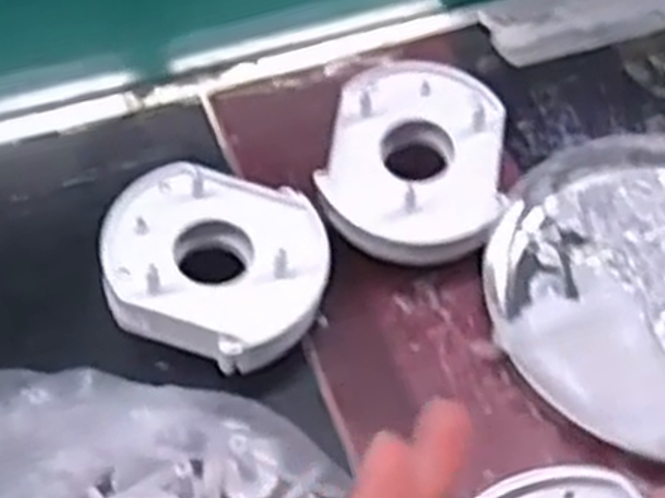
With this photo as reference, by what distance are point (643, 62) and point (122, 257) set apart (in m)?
0.234

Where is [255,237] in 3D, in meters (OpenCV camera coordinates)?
(-0.025, -0.004, 0.366)

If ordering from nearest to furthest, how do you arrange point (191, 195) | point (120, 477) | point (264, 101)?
point (120, 477), point (191, 195), point (264, 101)

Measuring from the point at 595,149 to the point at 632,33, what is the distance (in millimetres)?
75

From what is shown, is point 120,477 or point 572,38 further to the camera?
point 572,38

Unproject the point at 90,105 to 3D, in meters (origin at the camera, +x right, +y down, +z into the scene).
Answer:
(-0.095, -0.056, 0.438)

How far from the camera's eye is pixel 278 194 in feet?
1.234

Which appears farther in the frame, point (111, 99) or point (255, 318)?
point (111, 99)

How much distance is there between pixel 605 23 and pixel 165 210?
0.217m

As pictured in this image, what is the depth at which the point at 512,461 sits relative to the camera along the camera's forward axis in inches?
14.13

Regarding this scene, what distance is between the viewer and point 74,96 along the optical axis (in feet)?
1.455

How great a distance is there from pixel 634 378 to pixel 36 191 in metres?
0.226

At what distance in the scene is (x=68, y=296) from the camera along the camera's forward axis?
395 millimetres

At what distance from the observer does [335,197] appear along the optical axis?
0.378 metres

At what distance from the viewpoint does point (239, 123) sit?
43.2 centimetres

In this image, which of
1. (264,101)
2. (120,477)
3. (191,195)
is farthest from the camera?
(264,101)

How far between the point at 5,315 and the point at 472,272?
0.536 ft

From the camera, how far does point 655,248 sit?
0.402 meters

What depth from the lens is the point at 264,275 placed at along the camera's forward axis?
359 mm

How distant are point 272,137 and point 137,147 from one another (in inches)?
2.06

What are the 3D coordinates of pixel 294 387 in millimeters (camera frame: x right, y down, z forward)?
(-13, 47, 373)

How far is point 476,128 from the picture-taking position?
389 mm
